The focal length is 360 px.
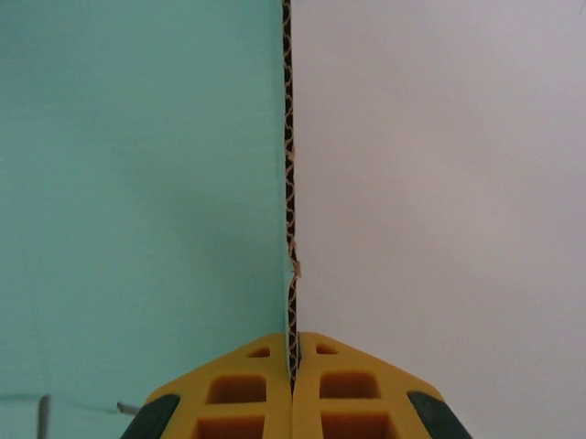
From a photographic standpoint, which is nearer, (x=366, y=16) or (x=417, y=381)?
(x=417, y=381)

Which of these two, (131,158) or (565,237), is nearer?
(131,158)

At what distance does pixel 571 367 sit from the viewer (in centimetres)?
17.1

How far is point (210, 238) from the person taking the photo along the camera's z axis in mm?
147

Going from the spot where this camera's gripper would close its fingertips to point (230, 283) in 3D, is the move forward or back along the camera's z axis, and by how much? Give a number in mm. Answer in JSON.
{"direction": "forward", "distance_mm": 52}

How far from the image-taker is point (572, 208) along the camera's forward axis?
184 millimetres

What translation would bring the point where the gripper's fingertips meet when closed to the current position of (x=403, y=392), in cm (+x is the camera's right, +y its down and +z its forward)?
(1.8, -0.5, -3.0)

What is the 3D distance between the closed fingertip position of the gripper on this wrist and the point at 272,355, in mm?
15

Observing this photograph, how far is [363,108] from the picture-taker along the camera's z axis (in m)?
0.18

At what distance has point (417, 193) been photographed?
0.17 m

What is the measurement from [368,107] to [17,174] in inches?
6.17

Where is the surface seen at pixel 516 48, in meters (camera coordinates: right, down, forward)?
(0.122, -0.094, 0.194)

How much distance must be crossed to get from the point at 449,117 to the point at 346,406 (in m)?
0.16

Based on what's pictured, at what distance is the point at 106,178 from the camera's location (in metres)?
0.14

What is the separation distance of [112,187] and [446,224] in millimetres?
151

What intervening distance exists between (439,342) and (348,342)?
4.3 cm

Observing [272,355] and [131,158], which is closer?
[272,355]

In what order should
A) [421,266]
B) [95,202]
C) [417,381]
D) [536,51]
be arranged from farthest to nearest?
[536,51], [421,266], [95,202], [417,381]

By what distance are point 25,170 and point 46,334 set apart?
6.6cm

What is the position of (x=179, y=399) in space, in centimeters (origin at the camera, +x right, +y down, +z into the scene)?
(-2.0, 3.2, 6.3)

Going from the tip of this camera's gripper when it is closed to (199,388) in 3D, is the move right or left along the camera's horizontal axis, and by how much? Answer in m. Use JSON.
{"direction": "left", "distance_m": 0.019}

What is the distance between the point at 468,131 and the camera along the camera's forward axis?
7.18 inches

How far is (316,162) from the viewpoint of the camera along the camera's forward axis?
168mm

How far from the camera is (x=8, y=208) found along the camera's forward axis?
14.2 cm

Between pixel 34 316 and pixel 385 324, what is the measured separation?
145mm

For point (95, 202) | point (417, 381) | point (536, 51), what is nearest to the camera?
point (417, 381)

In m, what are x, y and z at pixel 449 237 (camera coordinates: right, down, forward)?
(0.074, 0.009, 0.172)
